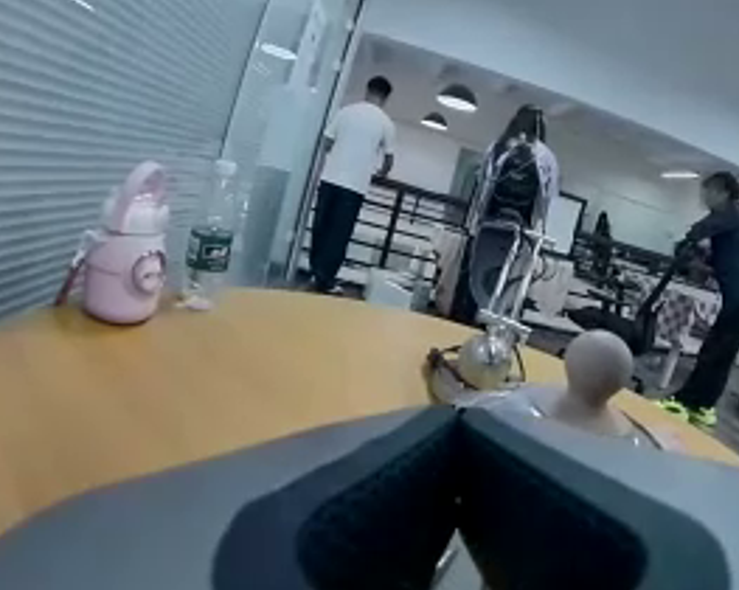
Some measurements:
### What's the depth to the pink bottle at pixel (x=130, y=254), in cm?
51

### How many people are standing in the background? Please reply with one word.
Three

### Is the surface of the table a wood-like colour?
Yes, it is.

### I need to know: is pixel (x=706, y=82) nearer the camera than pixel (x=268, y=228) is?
No.

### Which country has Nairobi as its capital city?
Kenya

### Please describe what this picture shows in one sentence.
The picture shows a curved wooden table holding a pink bottle, a clear bottle with a green label and other items, with people standing in the room behind it and dark gripper jaws in the foreground.

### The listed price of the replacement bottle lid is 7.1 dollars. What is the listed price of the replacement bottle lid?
The listed price of the replacement bottle lid is 7.1 dollars.

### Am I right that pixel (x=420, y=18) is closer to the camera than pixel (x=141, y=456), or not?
No.

